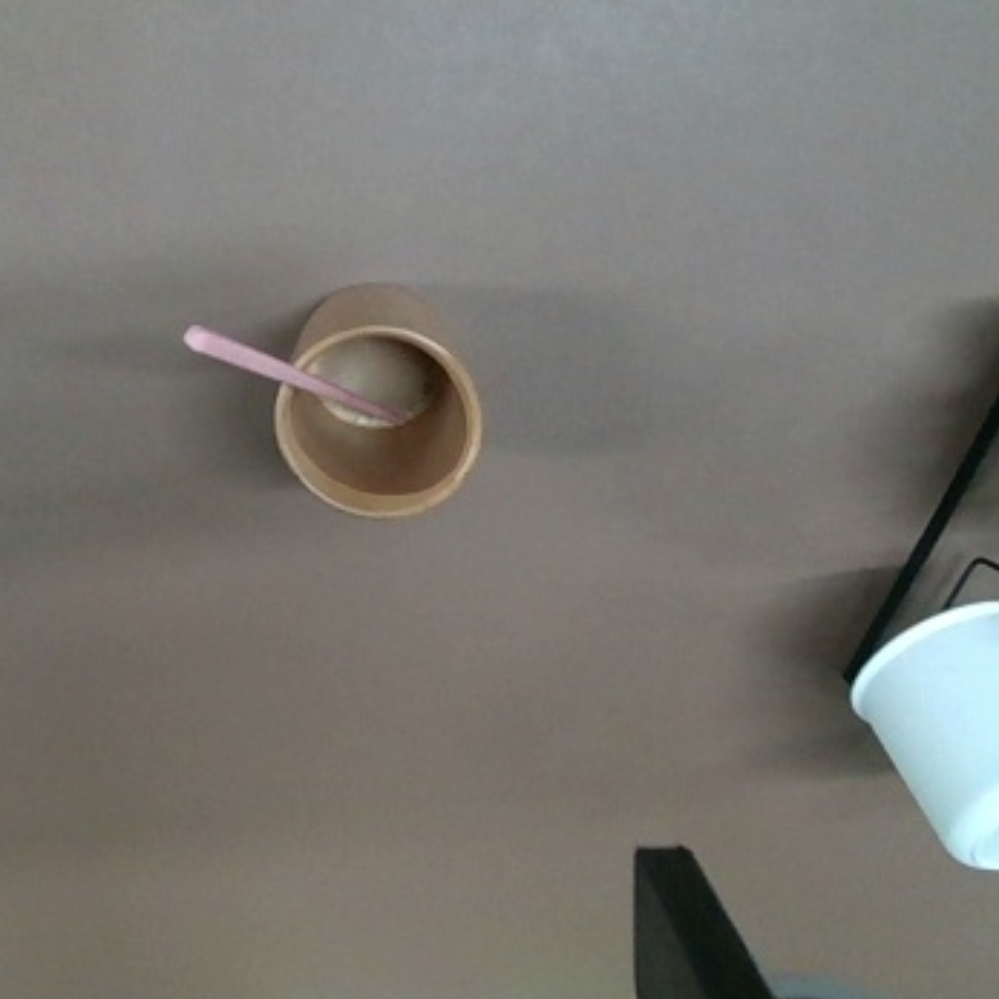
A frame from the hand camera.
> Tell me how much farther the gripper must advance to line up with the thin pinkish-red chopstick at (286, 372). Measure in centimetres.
26.4 cm
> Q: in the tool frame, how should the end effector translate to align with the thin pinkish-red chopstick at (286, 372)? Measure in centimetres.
2.3 cm left, then 6.3 cm up
